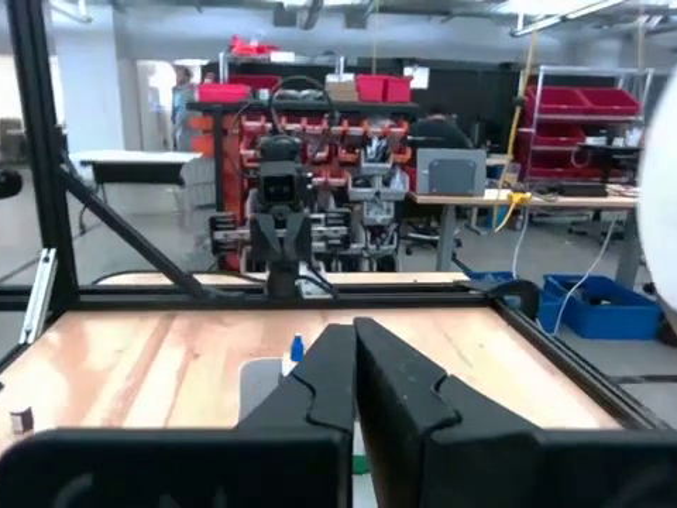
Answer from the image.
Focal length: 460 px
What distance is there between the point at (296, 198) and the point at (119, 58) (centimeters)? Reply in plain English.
I'd say 462 cm.
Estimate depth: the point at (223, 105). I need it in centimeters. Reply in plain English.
Looks like 234 cm.
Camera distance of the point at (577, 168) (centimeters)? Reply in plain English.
Around 390 cm.
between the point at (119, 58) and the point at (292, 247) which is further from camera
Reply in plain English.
The point at (119, 58) sits farther back.
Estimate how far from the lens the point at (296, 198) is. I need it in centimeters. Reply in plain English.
About 59 cm.
